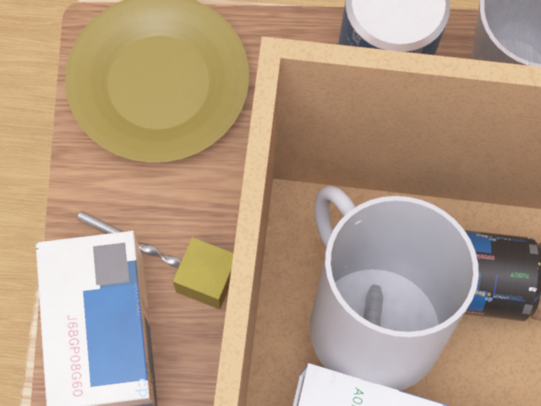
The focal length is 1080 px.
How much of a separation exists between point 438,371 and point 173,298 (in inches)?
7.98

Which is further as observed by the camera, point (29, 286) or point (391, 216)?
point (29, 286)

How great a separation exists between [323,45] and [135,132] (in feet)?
0.825

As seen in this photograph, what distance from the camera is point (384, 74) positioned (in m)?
0.635

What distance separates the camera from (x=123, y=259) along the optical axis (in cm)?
74.3

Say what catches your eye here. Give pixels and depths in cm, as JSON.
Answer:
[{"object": "cup", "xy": [540, 31], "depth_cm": 85.3}, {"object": "mug", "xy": [407, 277], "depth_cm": 74.6}, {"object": "block", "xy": [204, 273], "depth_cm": 77.9}]

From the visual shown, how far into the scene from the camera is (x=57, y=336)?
726mm

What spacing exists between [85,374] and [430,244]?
0.797 ft

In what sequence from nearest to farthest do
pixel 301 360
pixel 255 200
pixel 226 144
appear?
pixel 255 200
pixel 301 360
pixel 226 144

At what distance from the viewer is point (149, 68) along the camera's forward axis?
2.828ft

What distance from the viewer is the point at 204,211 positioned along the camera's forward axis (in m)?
0.831

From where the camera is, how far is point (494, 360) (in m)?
0.797

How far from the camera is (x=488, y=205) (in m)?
0.833

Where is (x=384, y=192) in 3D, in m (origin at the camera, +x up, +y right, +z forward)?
(0.008, 0.087, 0.835)

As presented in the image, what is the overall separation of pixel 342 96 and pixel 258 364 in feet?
0.742

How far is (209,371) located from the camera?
0.794m

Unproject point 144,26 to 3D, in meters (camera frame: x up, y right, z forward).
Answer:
(0.142, -0.102, 0.868)

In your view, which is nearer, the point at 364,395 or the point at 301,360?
the point at 364,395
